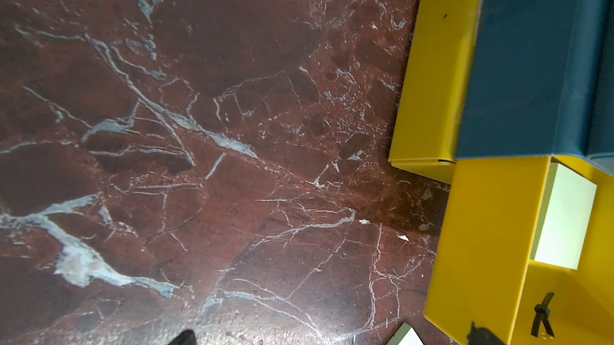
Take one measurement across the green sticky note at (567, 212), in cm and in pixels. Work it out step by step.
Physical size ≈ 7.7 cm
Edges: (554, 265), (578, 173)
Size in the image = sqrt((578 - 554)^2 + (265 - 173)^2) = 95 px
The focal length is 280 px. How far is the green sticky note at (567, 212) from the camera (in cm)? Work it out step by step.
Distance from the camera = focal length * physical size / size in the image = 280 * 7.7 / 95 = 22.7 cm
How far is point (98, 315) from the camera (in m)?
0.174
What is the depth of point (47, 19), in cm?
15.9
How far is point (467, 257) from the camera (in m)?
0.169
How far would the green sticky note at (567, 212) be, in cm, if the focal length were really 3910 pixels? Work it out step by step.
Distance from the camera = focal length * physical size / size in the image = 3910 * 7.7 / 95 = 316.9 cm
